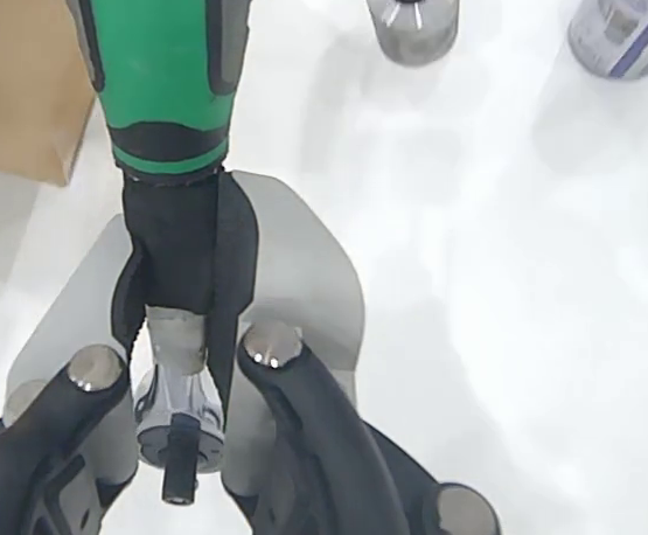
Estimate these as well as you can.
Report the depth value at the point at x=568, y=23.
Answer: About 10.9 in from the camera.
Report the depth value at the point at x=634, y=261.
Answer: About 10.8 in from the camera.
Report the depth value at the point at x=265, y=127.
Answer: About 12.2 in from the camera.
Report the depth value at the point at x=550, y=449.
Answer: About 11.1 in from the camera.
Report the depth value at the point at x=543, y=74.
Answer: About 11.0 in from the camera.
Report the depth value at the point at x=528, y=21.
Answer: About 11.0 in from the camera.
